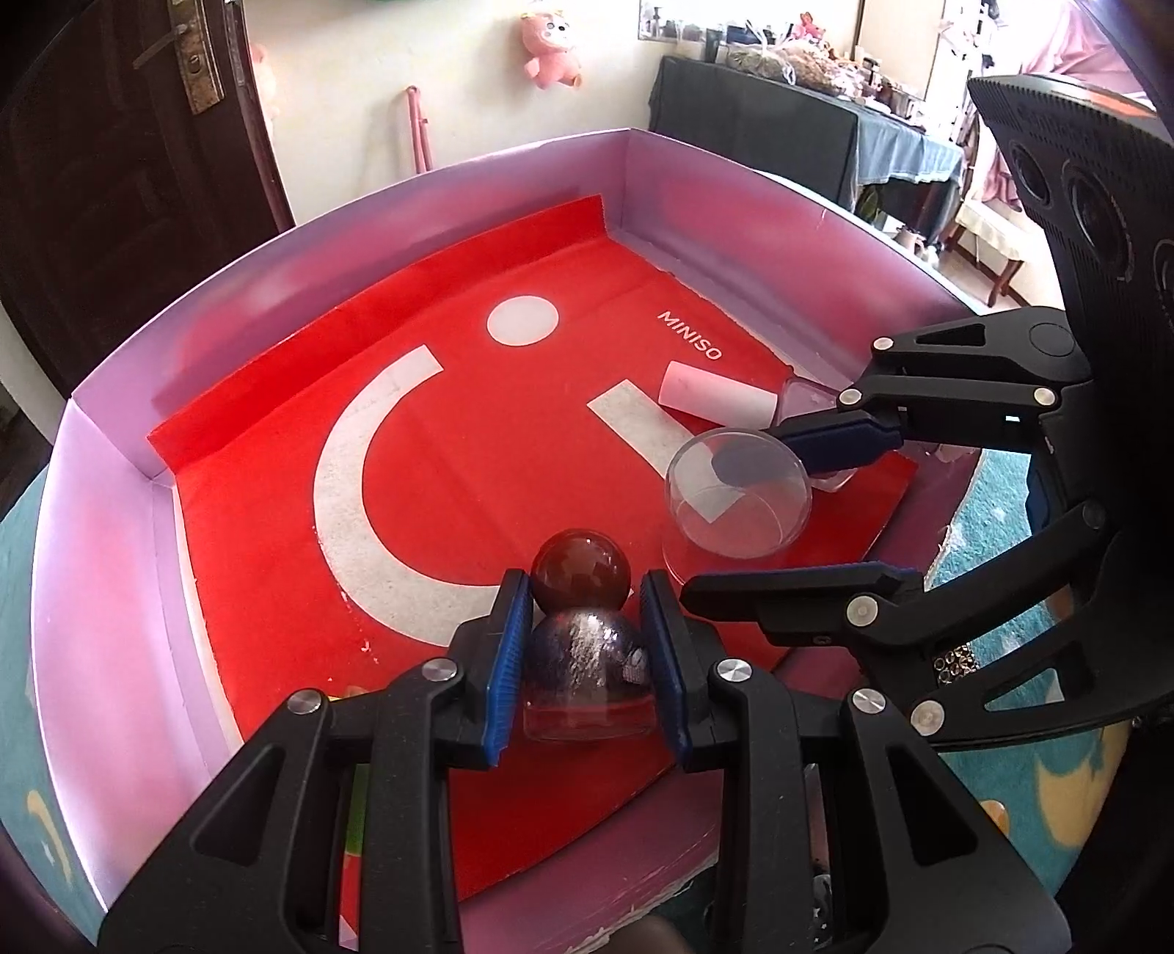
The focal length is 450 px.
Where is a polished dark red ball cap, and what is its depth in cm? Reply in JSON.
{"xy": [580, 569], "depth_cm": 10.7}
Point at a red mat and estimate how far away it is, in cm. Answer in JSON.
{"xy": [469, 470], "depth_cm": 15.2}
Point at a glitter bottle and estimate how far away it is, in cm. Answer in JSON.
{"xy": [587, 678], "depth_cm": 8.6}
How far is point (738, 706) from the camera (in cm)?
6.8
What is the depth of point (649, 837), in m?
0.085
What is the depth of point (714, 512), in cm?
11.0
